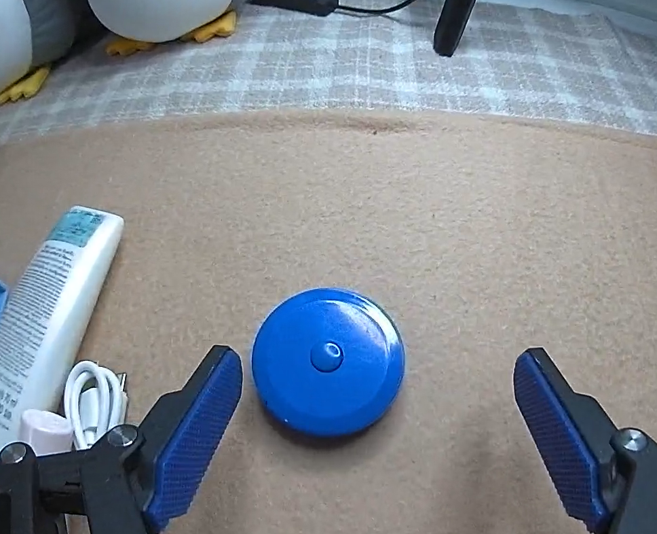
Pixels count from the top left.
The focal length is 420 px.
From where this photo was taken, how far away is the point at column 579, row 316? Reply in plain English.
Around 14.2 cm.

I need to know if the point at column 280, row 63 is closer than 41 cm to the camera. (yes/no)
Yes

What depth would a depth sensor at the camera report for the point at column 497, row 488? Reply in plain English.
Its depth is about 11.8 cm.

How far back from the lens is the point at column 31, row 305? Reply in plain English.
Roughly 13.7 cm from the viewpoint.

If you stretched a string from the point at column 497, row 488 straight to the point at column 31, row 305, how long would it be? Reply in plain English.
Roughly 18.4 cm in a straight line.

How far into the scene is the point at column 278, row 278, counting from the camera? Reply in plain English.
16.1 cm.

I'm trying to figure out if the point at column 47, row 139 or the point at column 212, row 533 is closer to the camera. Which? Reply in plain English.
The closer one is the point at column 212, row 533.

